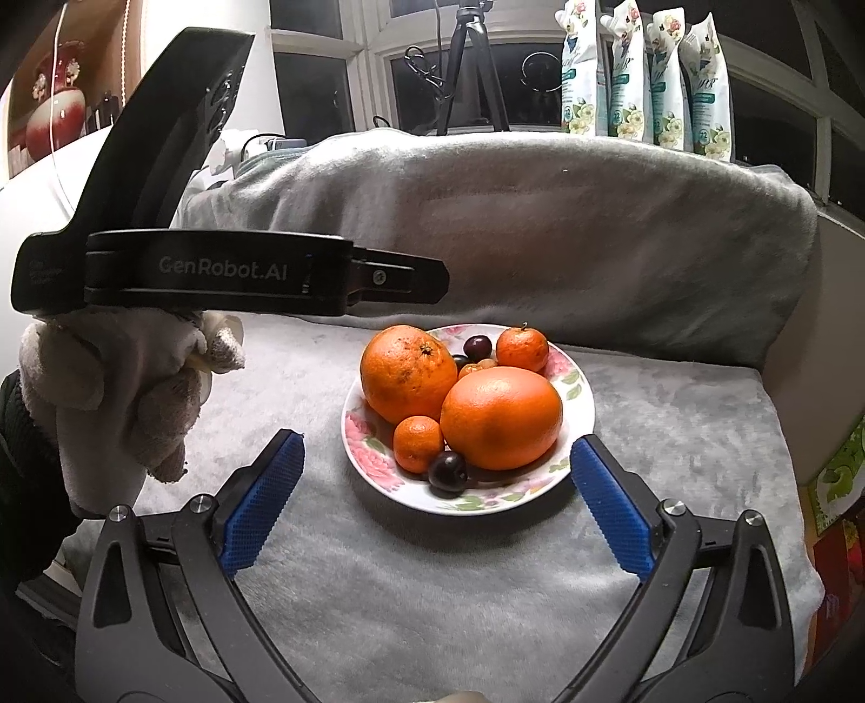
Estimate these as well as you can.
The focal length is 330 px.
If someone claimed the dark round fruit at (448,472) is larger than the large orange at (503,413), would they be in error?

Yes

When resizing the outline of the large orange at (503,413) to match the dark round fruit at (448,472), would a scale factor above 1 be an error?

Yes

